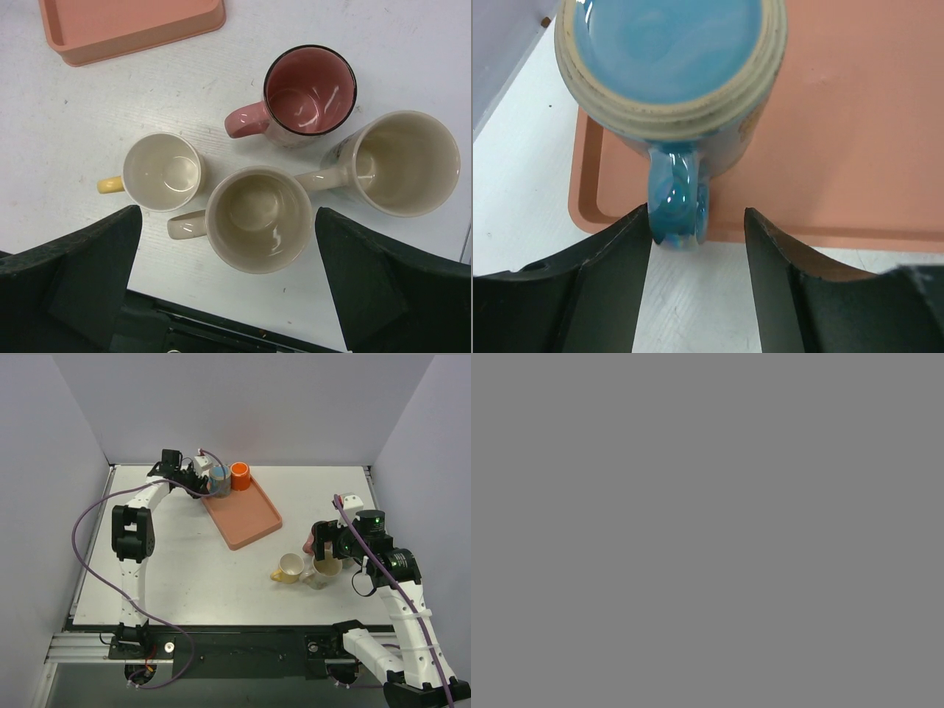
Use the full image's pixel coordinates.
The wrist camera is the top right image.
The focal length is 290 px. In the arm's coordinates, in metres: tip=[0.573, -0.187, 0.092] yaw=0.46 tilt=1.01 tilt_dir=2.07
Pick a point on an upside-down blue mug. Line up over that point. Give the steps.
Upside-down blue mug: pixel (671, 65)
Where the gripper would land: (697, 212)
Offset right in the image ≈ -0.002 m
Offset up in the image ≈ 0.048 m
Image right, in the arm's axes = (cos(yaw), sin(yaw)) = (cos(0.46), sin(0.46)) = (0.896, 0.444)
Image up, in the arm's axes = (-sin(yaw), cos(yaw)) = (-0.444, 0.896)
Move = offset right × image right + offset up × image up = -0.002 × (0.896, 0.444) + 0.048 × (-0.444, 0.896) = (-0.023, 0.042) m
Target = tip + move = (0.573, -0.187) + (-0.023, 0.042) = (0.550, -0.145) m
Length of the move = √((-0.023)² + 0.042²) = 0.048 m
Lined up to begin with (within 0.02 m)? 0.048 ≥ 0.02, so no
